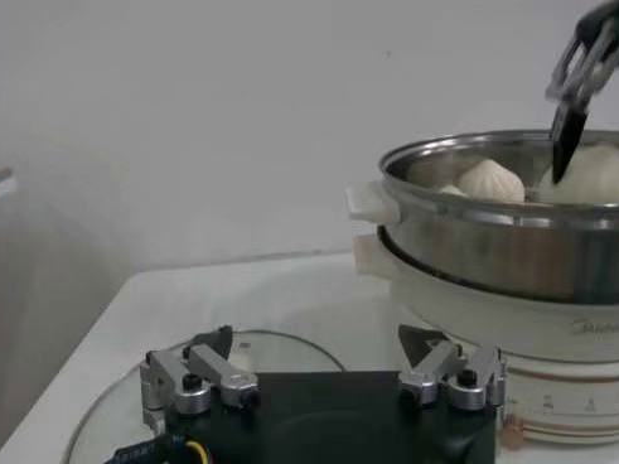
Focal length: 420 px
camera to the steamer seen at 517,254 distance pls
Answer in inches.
11.8
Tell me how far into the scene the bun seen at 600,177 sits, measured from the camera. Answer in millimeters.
327
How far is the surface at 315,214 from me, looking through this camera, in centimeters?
73.4
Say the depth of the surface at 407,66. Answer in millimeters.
653
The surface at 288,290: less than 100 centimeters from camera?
Yes.
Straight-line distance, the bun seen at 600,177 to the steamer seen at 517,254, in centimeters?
10.0
